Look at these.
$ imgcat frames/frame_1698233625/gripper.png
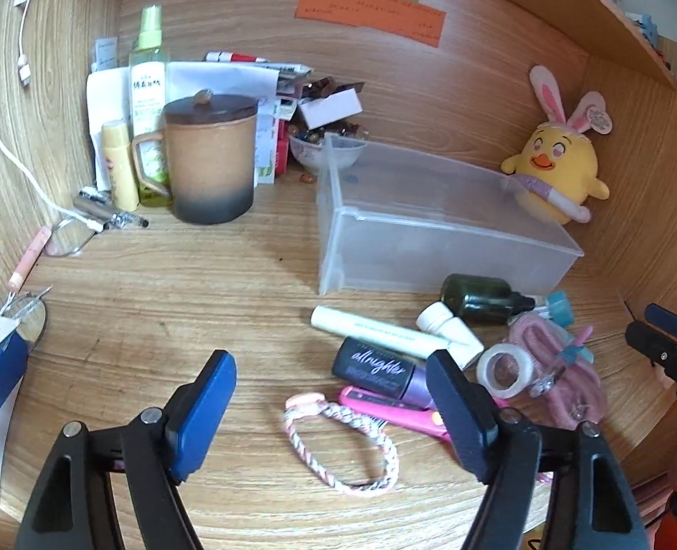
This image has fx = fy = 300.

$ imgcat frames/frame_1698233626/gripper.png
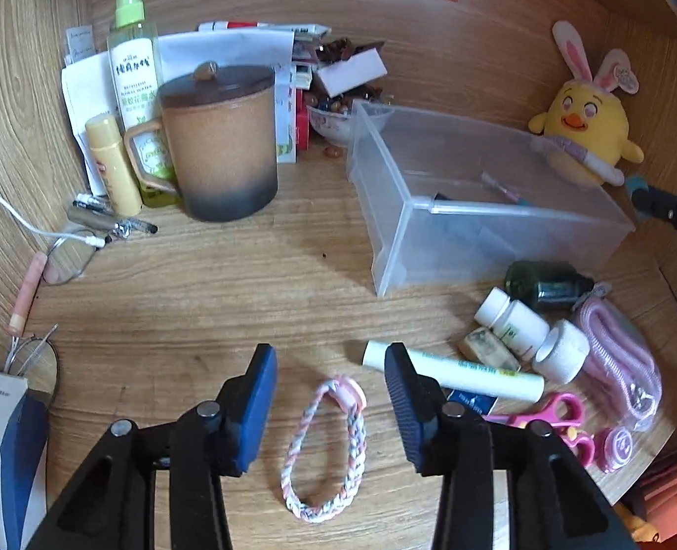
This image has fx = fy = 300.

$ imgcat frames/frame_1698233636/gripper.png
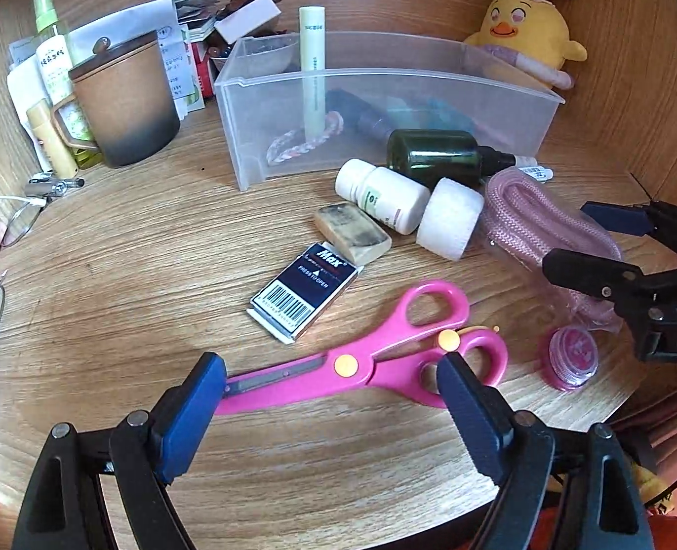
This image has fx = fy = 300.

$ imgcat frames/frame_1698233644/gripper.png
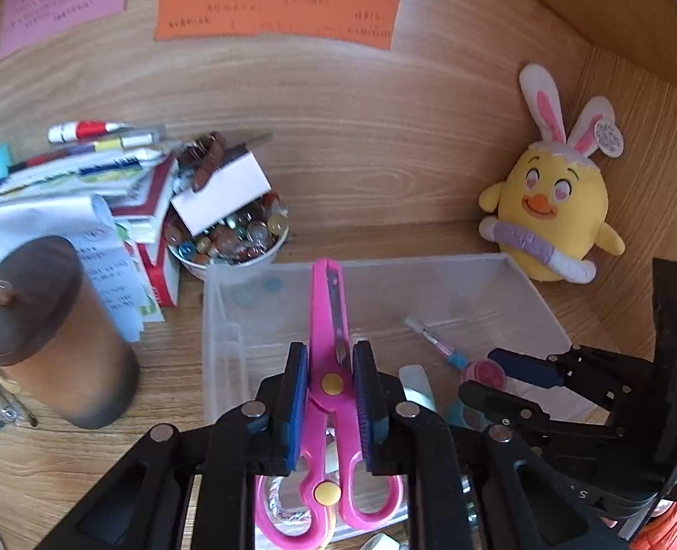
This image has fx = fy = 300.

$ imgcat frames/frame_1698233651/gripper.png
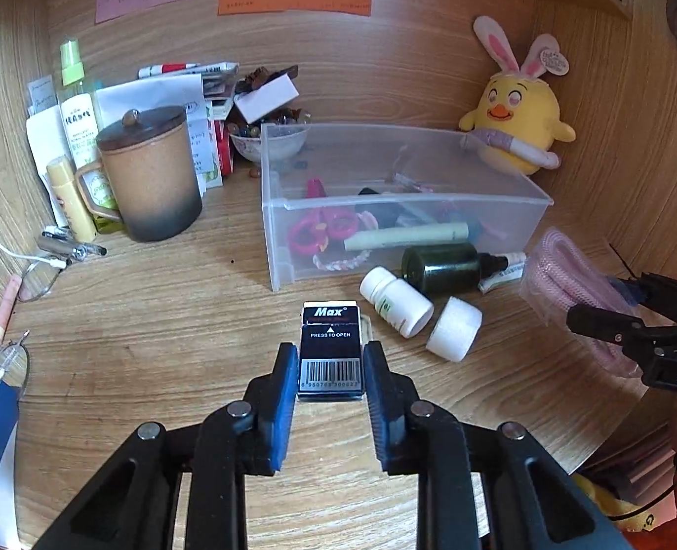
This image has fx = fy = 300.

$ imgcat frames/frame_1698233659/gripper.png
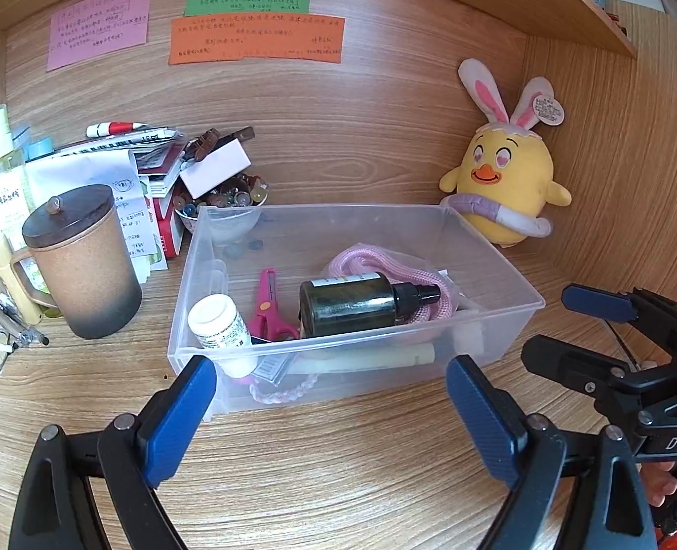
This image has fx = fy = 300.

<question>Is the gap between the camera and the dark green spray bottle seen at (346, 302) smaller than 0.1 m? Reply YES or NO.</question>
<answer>NO.</answer>
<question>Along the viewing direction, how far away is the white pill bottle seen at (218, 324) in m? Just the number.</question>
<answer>0.15</answer>
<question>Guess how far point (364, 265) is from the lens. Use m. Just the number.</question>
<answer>0.27</answer>
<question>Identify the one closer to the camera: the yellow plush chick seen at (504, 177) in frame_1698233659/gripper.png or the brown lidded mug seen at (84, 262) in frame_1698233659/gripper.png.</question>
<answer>brown lidded mug</answer>
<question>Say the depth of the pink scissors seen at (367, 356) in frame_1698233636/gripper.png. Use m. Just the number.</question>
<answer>0.12</answer>
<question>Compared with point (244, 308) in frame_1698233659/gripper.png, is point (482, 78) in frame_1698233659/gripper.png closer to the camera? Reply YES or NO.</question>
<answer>NO.</answer>
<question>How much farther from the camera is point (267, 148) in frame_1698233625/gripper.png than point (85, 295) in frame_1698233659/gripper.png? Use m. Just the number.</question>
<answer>0.14</answer>
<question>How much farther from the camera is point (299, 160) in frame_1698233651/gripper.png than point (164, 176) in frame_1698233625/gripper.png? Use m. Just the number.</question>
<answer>0.05</answer>
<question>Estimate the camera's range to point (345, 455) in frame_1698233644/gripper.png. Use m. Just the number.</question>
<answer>0.10</answer>
